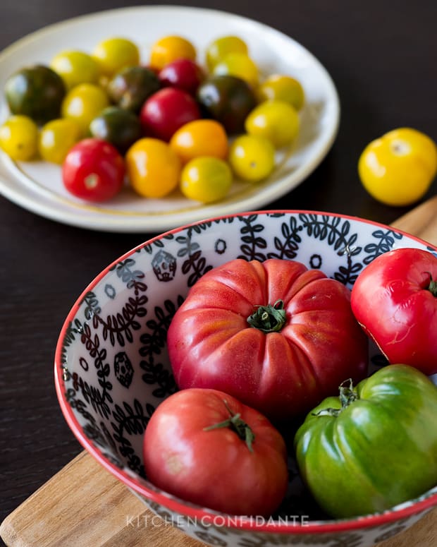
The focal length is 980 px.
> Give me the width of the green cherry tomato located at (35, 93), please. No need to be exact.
37 mm
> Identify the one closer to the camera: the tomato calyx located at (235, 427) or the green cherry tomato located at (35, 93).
the tomato calyx
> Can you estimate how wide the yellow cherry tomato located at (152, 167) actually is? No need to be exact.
31 mm
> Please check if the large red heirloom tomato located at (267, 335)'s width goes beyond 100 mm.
no
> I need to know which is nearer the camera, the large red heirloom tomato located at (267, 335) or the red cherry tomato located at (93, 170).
the large red heirloom tomato
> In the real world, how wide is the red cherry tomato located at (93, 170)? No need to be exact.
36 mm
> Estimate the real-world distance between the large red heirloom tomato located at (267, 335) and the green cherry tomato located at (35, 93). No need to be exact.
286 mm
